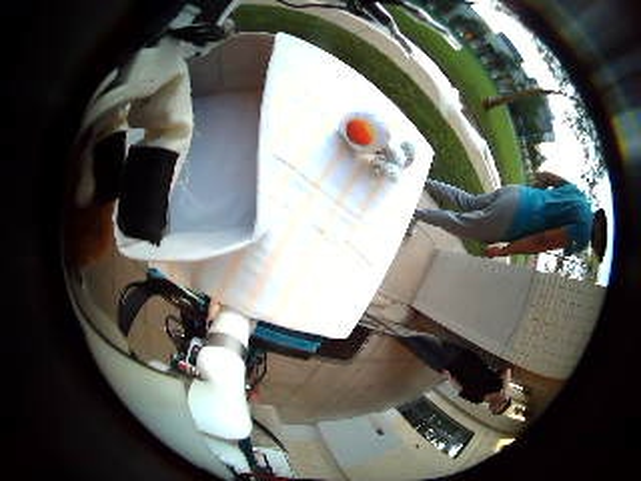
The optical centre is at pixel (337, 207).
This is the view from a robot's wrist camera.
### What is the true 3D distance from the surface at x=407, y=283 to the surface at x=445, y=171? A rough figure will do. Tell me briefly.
The distance is about 151 centimeters.

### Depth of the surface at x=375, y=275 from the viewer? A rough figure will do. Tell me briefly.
Depth: 40 centimeters.

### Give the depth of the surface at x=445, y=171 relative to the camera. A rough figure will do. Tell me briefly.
Maybe 164 centimeters.

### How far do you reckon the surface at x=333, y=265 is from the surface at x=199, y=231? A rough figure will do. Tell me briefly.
approx 30 centimeters

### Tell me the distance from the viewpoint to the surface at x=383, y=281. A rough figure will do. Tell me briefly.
Looks like 134 centimeters.

